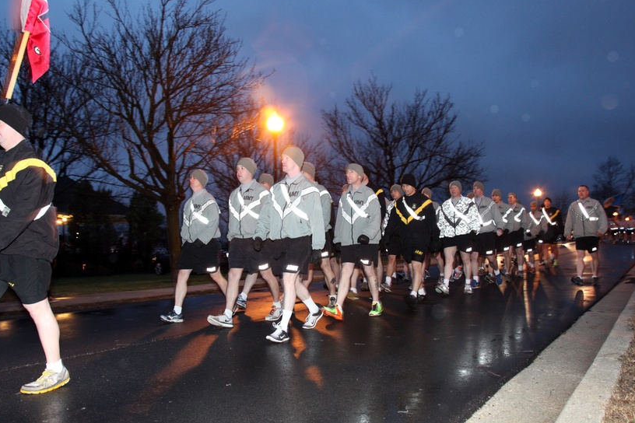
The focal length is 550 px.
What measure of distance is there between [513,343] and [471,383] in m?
1.70

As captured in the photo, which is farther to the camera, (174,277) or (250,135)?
(250,135)

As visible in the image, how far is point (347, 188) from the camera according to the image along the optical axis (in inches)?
312

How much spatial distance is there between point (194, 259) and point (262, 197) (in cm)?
121

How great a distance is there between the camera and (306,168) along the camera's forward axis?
8.40m

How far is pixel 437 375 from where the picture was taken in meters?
4.63

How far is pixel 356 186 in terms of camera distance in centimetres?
768

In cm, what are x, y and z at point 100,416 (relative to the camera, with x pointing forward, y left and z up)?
(364, 143, -135)

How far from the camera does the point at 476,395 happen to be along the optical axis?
13.4 feet

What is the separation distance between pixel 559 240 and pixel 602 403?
14.4 metres

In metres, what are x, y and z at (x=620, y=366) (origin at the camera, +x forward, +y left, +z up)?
(4.28, -2.32, -1.19)

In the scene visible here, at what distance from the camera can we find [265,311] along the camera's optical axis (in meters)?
8.41

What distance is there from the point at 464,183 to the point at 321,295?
59.5ft

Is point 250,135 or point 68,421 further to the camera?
point 250,135

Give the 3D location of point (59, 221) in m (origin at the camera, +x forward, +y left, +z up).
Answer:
(32.16, 15.15, -0.61)

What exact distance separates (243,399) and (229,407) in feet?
0.67

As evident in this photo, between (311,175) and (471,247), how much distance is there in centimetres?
381

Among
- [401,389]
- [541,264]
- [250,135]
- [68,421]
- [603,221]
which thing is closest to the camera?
[68,421]

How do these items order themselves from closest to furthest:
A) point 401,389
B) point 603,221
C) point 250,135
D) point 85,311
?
point 401,389
point 85,311
point 603,221
point 250,135

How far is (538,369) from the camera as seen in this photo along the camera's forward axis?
4.57 metres

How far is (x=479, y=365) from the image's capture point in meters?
4.96

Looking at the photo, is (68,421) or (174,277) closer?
(68,421)

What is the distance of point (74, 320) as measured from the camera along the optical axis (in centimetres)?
793
